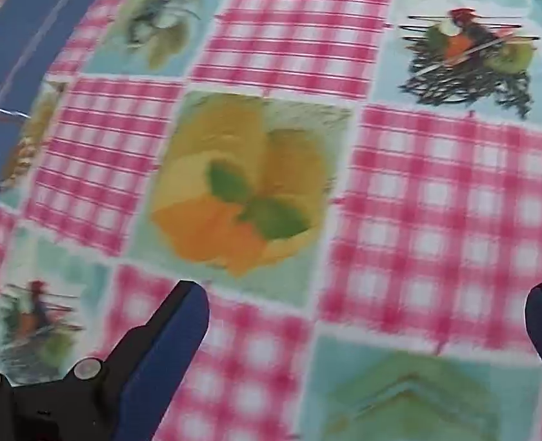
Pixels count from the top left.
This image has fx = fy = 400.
camera depth of the table seen at (431,195) (centimeters)	19.2
range point (381,102) to the table seen at (431,195) (centimeters)	6.3
camera range to point (98,372) (centimeters)	7.8
estimated depth of point (366,198) (centimeters)	20.1
point (190,222) z-depth (centimeters)	22.7
closest between point (301,52) and point (517,394)	point (517,394)
